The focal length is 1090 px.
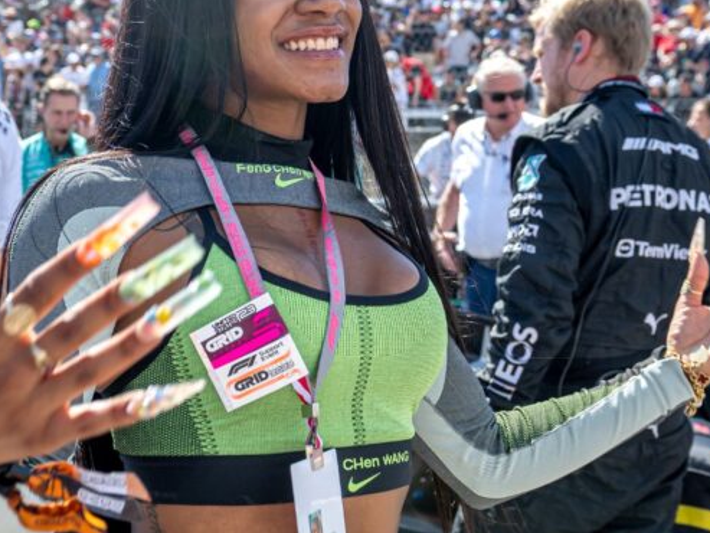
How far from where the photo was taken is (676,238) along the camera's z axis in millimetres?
2603

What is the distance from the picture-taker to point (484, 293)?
4690 mm

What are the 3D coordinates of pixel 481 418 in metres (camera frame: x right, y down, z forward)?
(0.20, 0.24, 1.72)

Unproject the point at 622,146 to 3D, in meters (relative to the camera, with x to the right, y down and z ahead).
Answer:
(0.64, -0.29, 2.56)

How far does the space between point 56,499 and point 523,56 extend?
1437cm

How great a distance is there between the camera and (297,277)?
4.63 feet

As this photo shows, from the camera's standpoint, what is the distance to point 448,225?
20.3ft

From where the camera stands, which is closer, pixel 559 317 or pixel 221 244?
pixel 221 244

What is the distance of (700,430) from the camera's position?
2.94 meters

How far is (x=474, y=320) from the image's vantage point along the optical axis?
283cm

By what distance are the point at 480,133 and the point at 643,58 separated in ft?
10.1

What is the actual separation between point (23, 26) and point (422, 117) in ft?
39.8

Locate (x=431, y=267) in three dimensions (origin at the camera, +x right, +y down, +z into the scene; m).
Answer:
(0.12, 0.00, 1.74)

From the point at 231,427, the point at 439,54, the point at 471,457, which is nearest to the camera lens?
the point at 231,427

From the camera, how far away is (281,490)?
1359 millimetres

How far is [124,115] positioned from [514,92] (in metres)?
4.36

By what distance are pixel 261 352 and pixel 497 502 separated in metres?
0.63

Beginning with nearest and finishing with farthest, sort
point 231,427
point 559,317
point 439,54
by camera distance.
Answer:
point 231,427, point 559,317, point 439,54

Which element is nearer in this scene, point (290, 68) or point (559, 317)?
point (290, 68)

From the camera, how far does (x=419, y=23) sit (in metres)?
17.4

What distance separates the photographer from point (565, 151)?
8.41 ft

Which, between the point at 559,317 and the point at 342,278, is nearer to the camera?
the point at 342,278

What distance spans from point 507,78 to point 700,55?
891 cm
